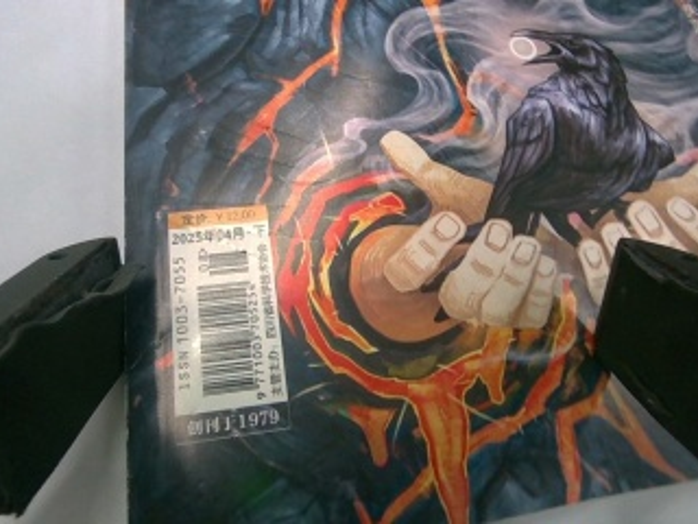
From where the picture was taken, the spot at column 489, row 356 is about 9.2 centimeters away.
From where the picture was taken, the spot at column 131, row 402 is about 8.3 centimeters away.
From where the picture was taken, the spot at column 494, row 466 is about 8.8 centimeters away.
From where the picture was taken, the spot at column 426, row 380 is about 9.0 centimeters away.
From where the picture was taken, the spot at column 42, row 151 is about 10.5 centimeters away.
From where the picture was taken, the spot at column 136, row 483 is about 7.6 centimeters away.
